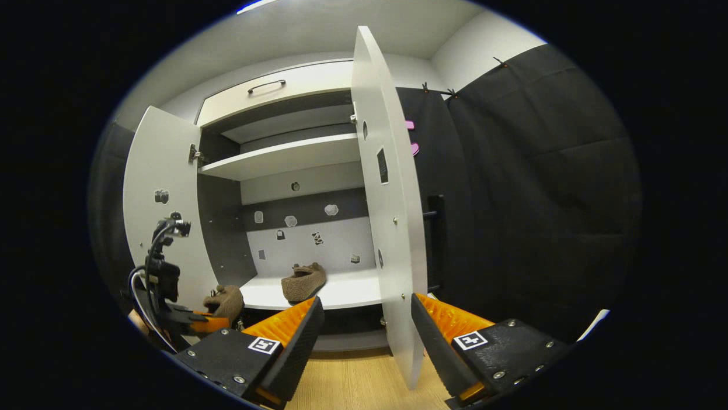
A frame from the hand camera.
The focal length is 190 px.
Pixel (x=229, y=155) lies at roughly 22.0 in from the camera.
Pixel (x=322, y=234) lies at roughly 27.3 in from the camera.
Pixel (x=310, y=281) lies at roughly 18.1 in from the camera.
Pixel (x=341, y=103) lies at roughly 19.2 in from the camera.
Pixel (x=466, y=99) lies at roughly 32.1 in from the camera.
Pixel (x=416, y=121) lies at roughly 33.7 in from the camera.
